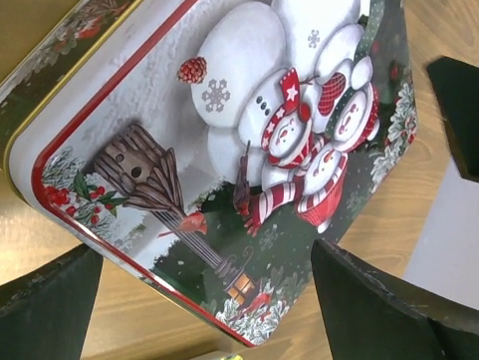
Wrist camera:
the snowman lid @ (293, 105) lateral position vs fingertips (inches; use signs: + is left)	-1.3
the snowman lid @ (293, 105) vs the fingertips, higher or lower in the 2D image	higher
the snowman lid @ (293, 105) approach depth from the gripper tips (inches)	1.5
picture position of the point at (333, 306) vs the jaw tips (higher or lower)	lower
